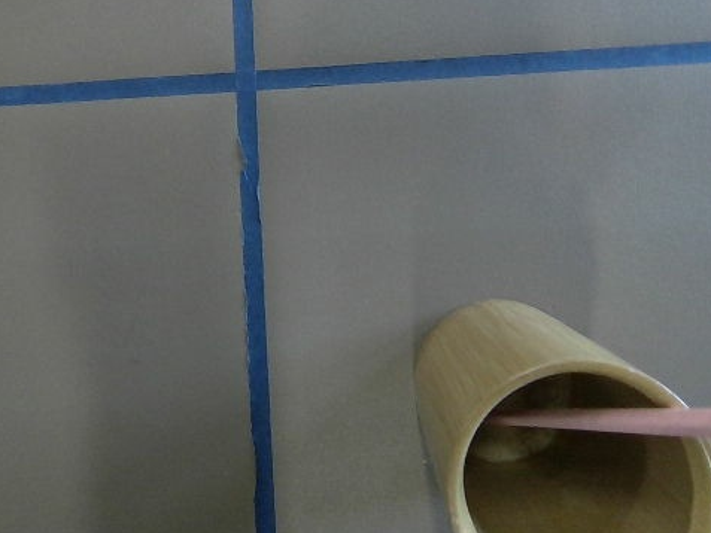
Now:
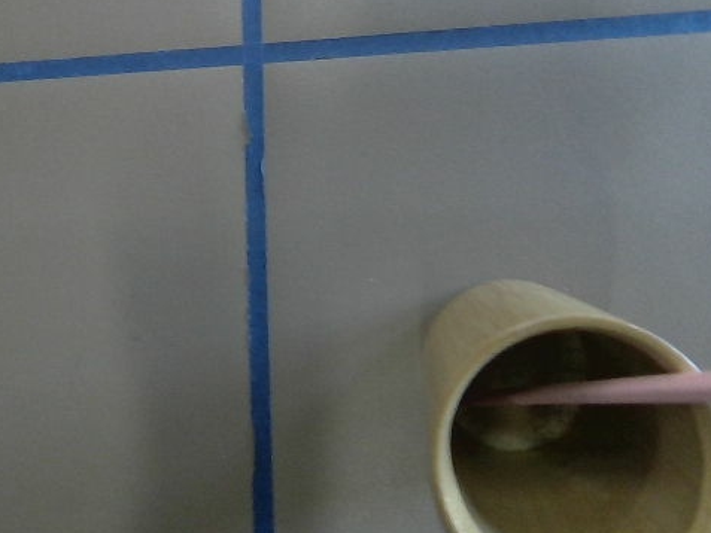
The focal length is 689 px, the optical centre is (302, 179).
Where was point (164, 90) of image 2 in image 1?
[158, 117]
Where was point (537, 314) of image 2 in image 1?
[542, 356]
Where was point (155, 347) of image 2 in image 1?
[154, 371]
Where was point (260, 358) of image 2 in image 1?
[258, 378]
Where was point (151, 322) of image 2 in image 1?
[149, 346]
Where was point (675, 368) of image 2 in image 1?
[665, 404]
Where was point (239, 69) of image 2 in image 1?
[232, 95]
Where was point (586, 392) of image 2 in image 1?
[581, 420]
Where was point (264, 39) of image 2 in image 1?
[257, 66]
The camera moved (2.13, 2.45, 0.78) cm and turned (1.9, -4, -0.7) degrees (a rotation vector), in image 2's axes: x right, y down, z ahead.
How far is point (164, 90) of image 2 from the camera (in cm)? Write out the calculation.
In image 1: (158, 117)
Lens distortion: small
Corrected for the turn = (158, 117) rotated by (-1.9, 4, 0.7) degrees = (208, 139)
Parallax in y = 139 − 90 = 49 px
Pixels from centre = 139 − 179 = -40 px
Depth = (focal length × move down − pixels from centre × move ahead) / parallax = (689 × 2.45 − (-40) × 0.78) / 49 = (1688.05 − (-31.2)) / 49 = 1719.25 / 49 = 35.1 cm
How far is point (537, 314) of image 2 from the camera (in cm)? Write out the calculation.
In image 1: (542, 356)
Lens distortion: small
Corrected for the turn = (542, 356) rotated by (-1.9, 4, 0.7) degrees = (598, 389)
Parallax in y = 389 − 314 = 75 px
Pixels from centre = 389 − 179 = 210 px
Depth = (focal length × move down − pixels from centre × move ahead) / parallax = (689 × 2.45 − 210 × 0.78) / 75 = (1688.05 − 163.8) / 75 = 1524.25 / 75 = 20.3 cm
